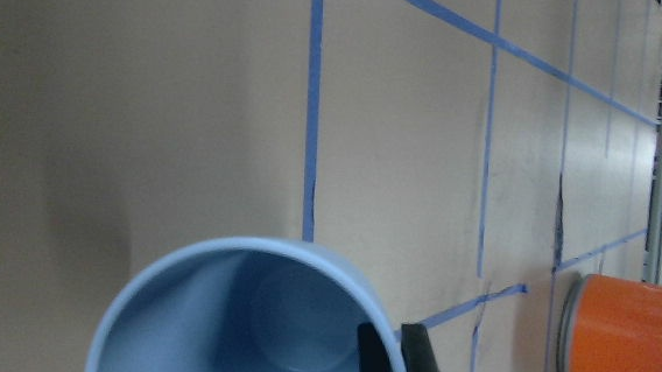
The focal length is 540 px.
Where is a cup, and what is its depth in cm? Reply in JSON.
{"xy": [232, 322], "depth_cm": 20.9}
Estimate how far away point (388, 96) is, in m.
0.327
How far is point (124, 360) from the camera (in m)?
0.157
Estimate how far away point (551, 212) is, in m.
0.515
